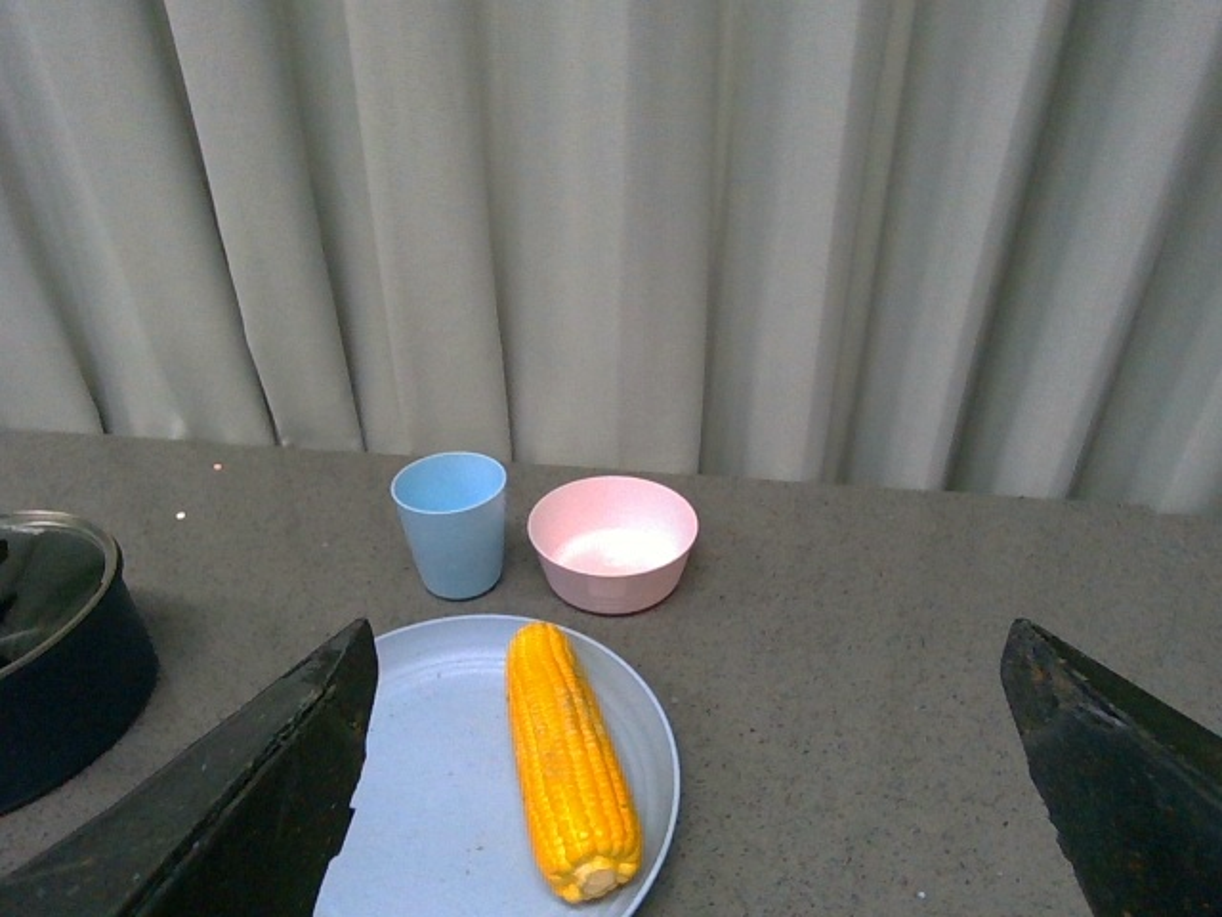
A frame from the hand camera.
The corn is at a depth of 13 inches.
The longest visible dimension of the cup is 4 inches.
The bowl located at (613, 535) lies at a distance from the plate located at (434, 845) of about 11 inches.
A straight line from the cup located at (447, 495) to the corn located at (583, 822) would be 11 inches long.
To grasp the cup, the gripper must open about 3 inches.
